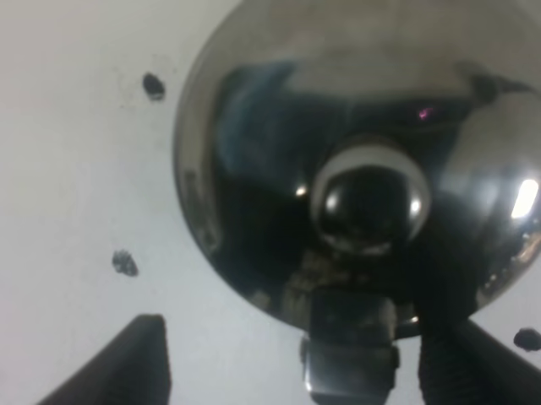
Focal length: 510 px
1. Is the camera more than 20 centimeters away from the spot at (200, 191)? Return a boolean.
False
2. Is the camera more than 10 centimeters away from the spot at (51, 212)? Return a boolean.
True
3. Is the camera more than 9 centimeters away from the spot at (80, 167)? Return a boolean.
True
4. Is the camera more than 20 centimeters away from the spot at (400, 137)? Return a boolean.
False
5. Is the camera more than 8 centimeters away from the spot at (336, 299)? Return a boolean.
True
6. Is the camera more than 10 centimeters away from the spot at (167, 72)? Return a boolean.
True
7. depth from camera for the spot at (98, 268)
[centimetres] Digits only.
21.3
